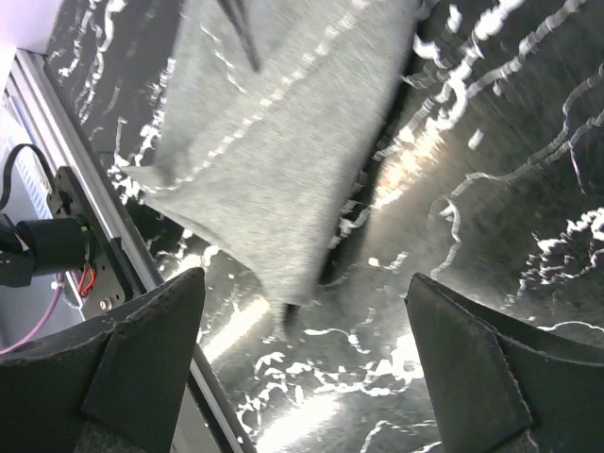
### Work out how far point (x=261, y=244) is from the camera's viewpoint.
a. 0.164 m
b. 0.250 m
b. 0.250 m

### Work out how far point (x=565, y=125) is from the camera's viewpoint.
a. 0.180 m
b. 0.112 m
a. 0.180 m

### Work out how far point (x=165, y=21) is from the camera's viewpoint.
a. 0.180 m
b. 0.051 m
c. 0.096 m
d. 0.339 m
d. 0.339 m

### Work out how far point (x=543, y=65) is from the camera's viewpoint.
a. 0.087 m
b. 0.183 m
b. 0.183 m

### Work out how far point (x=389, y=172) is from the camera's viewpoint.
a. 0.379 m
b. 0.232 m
b. 0.232 m

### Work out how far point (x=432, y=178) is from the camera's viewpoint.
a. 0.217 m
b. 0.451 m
a. 0.217 m

